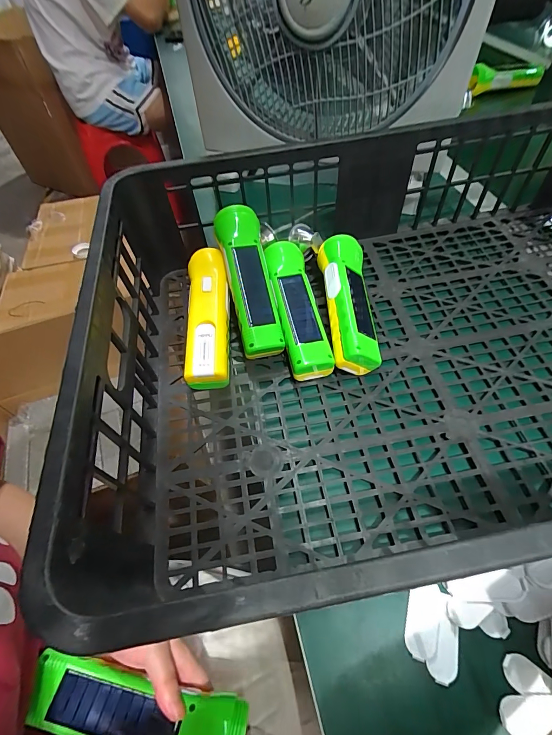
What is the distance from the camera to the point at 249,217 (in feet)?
1.266

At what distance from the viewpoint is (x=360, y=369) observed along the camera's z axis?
0.349 meters

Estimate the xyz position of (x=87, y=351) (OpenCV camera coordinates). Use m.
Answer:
(-0.126, -0.011, 0.234)

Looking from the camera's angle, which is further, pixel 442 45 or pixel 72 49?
pixel 72 49

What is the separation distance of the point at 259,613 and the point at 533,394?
329 millimetres

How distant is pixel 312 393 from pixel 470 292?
23.4cm

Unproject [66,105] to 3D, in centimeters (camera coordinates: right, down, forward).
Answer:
(-101.2, -126.5, 167.8)

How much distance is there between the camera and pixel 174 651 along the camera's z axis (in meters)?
0.270

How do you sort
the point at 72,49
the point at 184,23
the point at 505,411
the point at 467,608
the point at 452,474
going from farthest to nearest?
1. the point at 72,49
2. the point at 184,23
3. the point at 505,411
4. the point at 452,474
5. the point at 467,608

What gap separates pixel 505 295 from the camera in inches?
16.15

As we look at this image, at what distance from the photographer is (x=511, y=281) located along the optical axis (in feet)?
1.379

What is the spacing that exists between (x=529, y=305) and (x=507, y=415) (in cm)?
15.9

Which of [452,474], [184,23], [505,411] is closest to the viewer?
[452,474]

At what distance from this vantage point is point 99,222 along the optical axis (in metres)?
0.316

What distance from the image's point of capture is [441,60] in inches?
15.75

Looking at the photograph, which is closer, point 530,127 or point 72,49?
point 530,127

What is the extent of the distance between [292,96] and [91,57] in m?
1.528

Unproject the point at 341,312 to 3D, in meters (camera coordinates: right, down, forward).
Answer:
(0.067, -0.057, 0.355)

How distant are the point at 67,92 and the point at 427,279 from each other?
6.296ft

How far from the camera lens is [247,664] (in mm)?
320

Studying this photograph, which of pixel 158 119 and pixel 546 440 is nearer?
pixel 546 440

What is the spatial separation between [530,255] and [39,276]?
1154 millimetres

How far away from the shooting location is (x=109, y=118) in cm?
157.6
